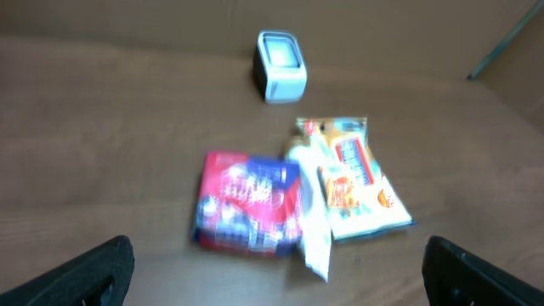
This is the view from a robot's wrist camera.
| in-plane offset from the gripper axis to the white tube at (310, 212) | 4.9 cm right, 14.9 cm down. |
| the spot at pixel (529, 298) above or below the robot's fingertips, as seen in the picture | Below. |
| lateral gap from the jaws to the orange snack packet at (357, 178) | 13.4 cm right. |
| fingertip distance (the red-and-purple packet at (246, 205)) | 23.4 cm. |
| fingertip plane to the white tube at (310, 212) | 21.3 cm. |
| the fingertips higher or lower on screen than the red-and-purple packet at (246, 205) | Lower. |
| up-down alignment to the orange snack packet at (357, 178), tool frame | 15.6 cm down. |
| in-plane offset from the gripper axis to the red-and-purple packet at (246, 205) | 3.0 cm left, 12.6 cm down. |
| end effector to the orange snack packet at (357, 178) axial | 30.5 cm. |
